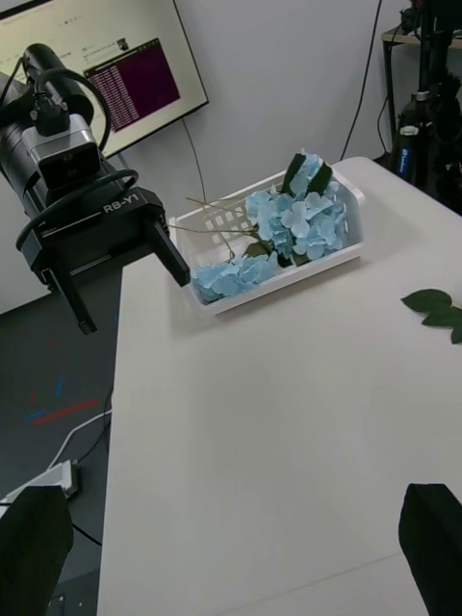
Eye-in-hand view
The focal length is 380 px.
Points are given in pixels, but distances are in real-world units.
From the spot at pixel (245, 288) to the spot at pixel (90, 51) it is 1.639 meters.
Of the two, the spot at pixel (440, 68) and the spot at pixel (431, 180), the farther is the spot at pixel (431, 180).
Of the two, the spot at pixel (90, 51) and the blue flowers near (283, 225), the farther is the spot at pixel (90, 51).
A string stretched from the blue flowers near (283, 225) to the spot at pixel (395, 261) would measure 0.217 meters.
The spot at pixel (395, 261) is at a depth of 0.684 meters.
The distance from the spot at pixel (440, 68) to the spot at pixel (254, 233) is 0.515 meters.
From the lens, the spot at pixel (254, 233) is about 0.828 meters away.
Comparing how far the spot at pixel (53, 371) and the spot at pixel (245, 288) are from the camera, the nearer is the spot at pixel (245, 288).
